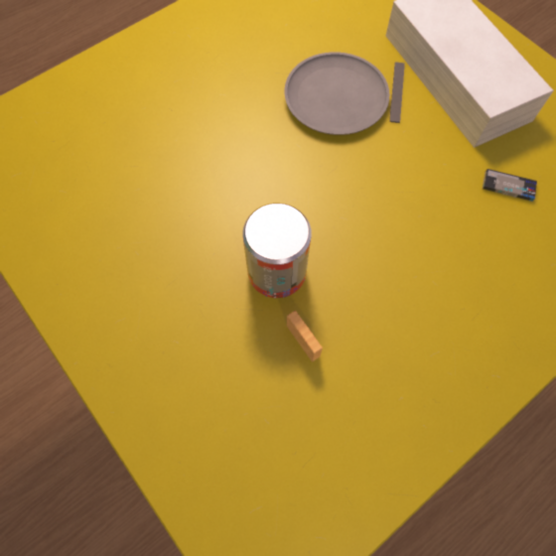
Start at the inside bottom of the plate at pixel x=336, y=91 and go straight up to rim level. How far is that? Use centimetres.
1.1

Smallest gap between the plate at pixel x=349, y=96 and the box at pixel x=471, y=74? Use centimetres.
5.4

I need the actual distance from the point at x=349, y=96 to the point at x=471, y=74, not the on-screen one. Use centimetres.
16.7

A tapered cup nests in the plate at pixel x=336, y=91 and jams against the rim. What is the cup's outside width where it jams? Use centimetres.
14.4

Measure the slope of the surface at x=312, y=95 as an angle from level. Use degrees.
0

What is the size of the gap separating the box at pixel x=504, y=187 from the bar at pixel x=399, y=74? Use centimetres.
13.8

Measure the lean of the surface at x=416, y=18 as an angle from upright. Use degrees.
89

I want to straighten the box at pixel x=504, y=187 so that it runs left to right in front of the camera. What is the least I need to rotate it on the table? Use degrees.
17

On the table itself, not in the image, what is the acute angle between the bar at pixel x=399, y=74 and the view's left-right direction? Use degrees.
81

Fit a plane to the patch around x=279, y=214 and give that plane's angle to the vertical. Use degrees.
90

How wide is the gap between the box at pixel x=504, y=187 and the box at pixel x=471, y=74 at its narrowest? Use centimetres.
4.1

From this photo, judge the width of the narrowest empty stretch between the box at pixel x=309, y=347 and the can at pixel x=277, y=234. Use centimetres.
3.1

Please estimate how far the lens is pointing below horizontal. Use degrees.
67

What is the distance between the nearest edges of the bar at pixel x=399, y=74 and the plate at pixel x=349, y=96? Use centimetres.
1.0

